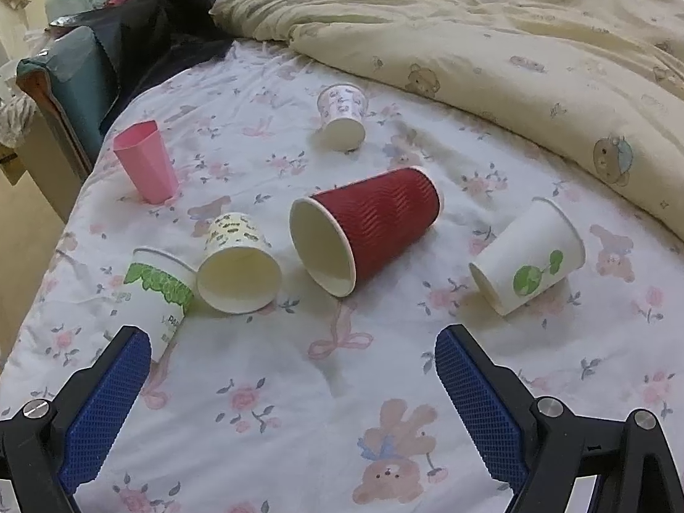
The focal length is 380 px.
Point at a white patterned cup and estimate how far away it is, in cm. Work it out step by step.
Pixel: (340, 103)
Endpoints: (321, 117), (363, 117)
Size in pixels = 363 − 321 = 42 px
Real size ≈ 5.2 cm
Depth = focal length × real size ÷ size in pixels = 380 × 5.2 ÷ 42 = 47.0 cm
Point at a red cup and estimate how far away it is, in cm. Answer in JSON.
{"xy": [350, 230], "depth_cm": 27.7}
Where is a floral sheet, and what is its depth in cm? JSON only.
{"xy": [240, 492], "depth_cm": 21.1}
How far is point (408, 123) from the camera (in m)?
0.473
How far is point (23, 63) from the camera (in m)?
0.458
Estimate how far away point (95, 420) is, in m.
0.078
